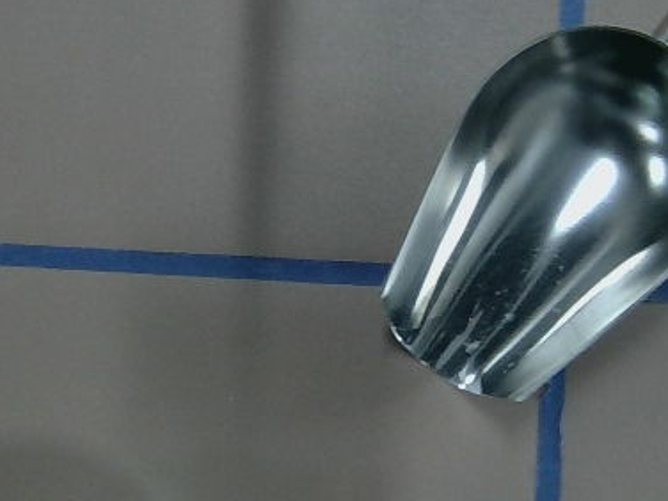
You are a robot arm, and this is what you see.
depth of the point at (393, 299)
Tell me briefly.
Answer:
Looking through the camera, the point at (393, 299) is about 13.0 inches away.
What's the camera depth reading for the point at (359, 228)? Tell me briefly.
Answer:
From the viewpoint of this photo, the point at (359, 228) is 13.7 inches away.
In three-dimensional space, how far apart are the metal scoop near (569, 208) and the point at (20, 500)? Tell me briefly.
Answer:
distance from the metal scoop near (569, 208) to the point at (20, 500) is roughly 10.4 inches
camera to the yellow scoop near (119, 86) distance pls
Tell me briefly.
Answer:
I can't answer that: there isn't a yellow scoop in the photo.
